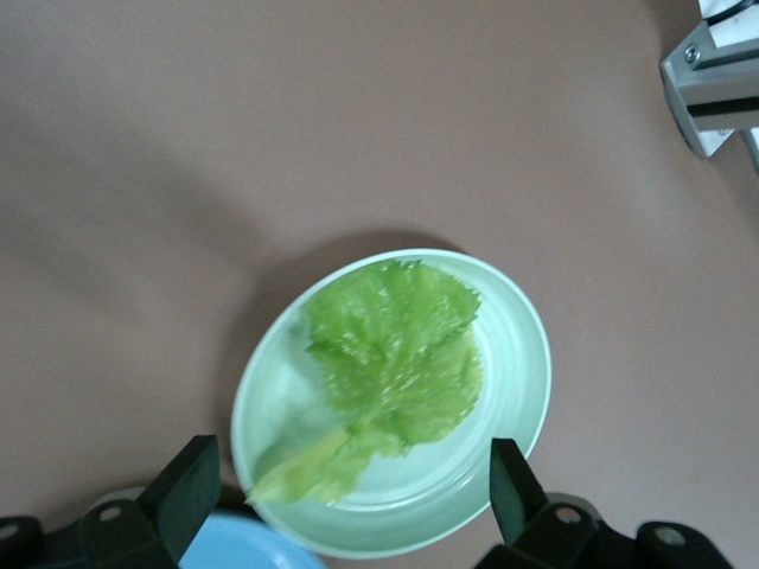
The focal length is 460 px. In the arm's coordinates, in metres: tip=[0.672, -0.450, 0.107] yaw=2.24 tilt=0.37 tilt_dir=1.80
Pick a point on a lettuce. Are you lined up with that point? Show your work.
Lettuce: pixel (394, 349)
Where the gripper would land: (304, 360)
Error right in the image ~ 0.051 m
Error up in the image ~ 0.002 m
Image right, in the arm's axes = (cos(yaw), sin(yaw)) = (cos(2.24), sin(2.24)) = (-0.620, 0.784)
Image up, in the arm's axes = (-sin(yaw), cos(yaw)) = (-0.784, -0.620)
Move = error right * image right + error up * image up = 0.051 * (-0.620, 0.784) + 0.002 * (-0.784, -0.620) = (-0.033, 0.039) m
Target = tip + move = (0.672, -0.450) + (-0.033, 0.039) = (0.639, -0.411) m
Distance to move = sqrt((-0.033)**2 + 0.039**2) = 0.051 m
Lined up (within 0.02 m)? 0.051 >= 0.02, so no
